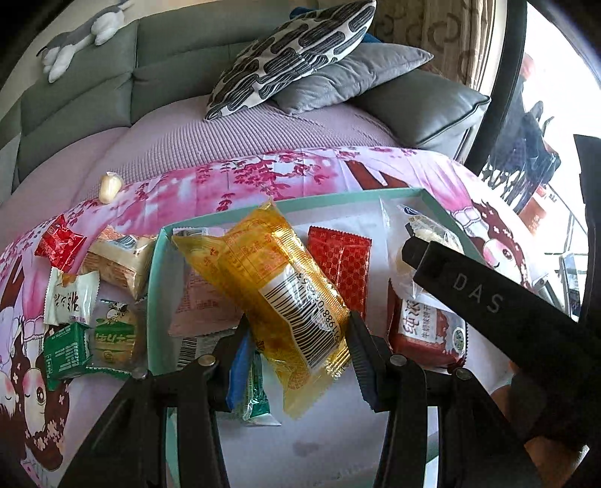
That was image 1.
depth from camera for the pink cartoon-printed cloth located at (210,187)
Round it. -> 26 centimetres.
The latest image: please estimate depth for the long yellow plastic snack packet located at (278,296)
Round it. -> 9 centimetres.
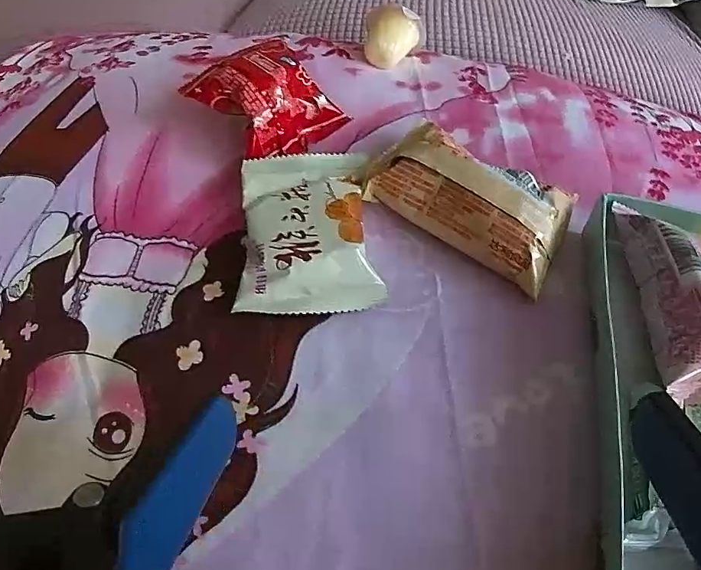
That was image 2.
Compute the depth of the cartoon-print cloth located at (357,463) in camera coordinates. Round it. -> 17 centimetres.
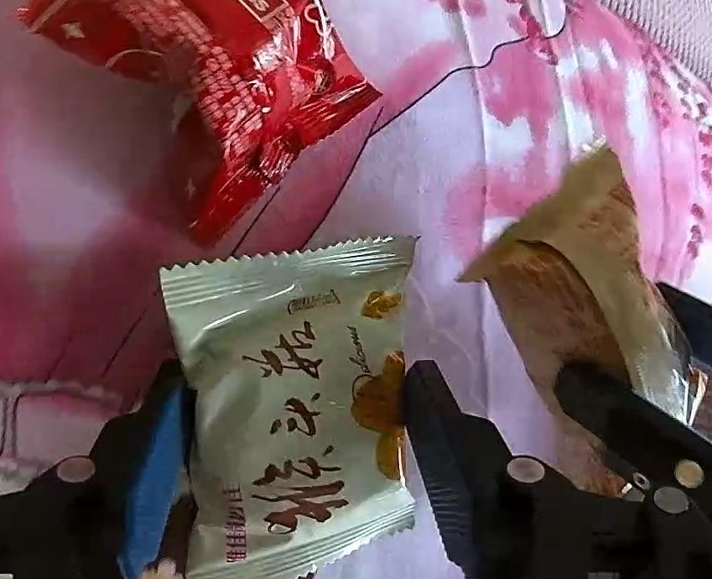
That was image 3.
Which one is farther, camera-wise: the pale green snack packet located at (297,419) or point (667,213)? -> Point (667,213).
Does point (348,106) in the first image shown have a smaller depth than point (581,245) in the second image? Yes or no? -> No.
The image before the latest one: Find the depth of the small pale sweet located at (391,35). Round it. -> 30 centimetres.
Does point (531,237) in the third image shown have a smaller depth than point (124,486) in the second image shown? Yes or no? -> No.
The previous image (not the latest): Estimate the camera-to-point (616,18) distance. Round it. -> 36 centimetres.
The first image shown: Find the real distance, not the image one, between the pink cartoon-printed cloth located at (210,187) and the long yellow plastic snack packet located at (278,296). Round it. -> 22 centimetres.
